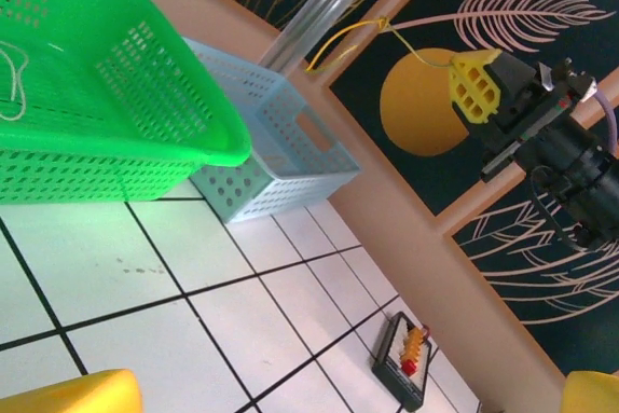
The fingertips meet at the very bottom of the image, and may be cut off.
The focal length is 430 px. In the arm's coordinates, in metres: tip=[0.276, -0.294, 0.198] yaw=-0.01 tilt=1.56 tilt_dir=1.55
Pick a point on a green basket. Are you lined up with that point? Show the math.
Green basket: pixel (125, 116)
Spot straight below the gripper: below the picture
Error right in the picture ≈ -0.146 m
Error up in the picture ≈ 0.356 m
Picture right, in the arm's axes = (cos(yaw), sin(yaw)) = (cos(-0.01), sin(-0.01)) = (1.000, -0.010)
Picture up, in the arm's axes = (-sin(yaw), cos(yaw)) = (0.010, 1.000)
Move = error right × picture right + error up × picture up = -0.146 × (1.000, -0.010) + 0.356 × (0.010, 1.000) = (-0.142, 0.357) m
New position = tip + move = (0.276, -0.294) + (-0.142, 0.357) = (0.134, 0.063) m
Length of the move = √((-0.142)² + 0.357²) = 0.384 m
Lined up (within 0.02 m)? 0.384 ≥ 0.02, so no
